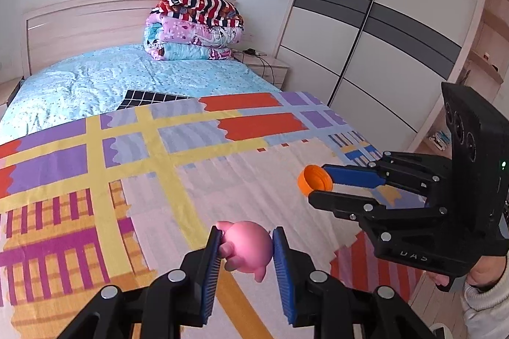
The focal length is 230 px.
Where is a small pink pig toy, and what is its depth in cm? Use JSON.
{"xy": [247, 250], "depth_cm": 10.8}
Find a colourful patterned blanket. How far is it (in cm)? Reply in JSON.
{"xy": [130, 184], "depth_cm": 24.5}
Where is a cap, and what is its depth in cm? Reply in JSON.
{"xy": [314, 179], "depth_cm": 18.9}
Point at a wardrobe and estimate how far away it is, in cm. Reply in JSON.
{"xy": [387, 37], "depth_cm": 125.1}
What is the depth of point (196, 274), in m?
0.081
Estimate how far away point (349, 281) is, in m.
0.230
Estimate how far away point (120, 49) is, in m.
1.278
